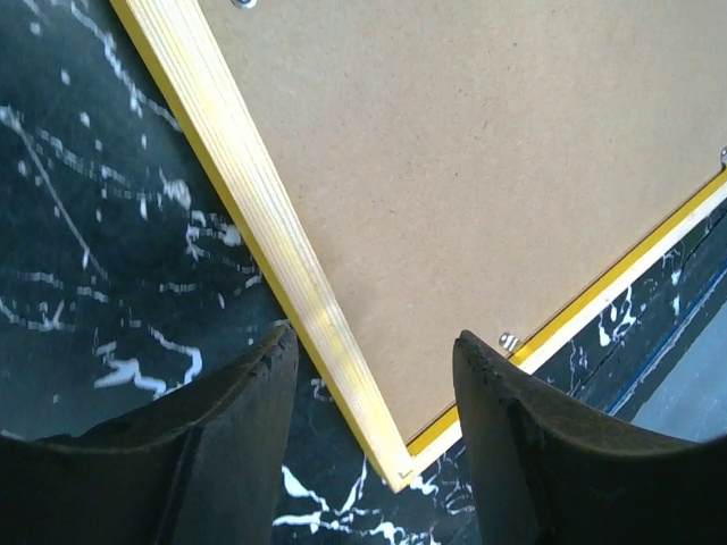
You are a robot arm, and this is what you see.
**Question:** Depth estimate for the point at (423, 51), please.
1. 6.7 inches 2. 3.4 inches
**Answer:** 1

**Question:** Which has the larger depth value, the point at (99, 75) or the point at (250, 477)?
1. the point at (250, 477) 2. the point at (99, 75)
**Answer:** 2

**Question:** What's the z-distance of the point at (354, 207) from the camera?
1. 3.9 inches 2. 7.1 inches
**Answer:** 2

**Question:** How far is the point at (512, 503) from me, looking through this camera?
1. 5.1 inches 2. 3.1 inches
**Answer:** 2

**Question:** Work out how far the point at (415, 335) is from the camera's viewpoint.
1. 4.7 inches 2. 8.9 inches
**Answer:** 2

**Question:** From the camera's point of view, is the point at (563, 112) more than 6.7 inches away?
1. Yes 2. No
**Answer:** 1

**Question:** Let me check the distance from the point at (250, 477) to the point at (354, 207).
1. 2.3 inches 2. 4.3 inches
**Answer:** 2

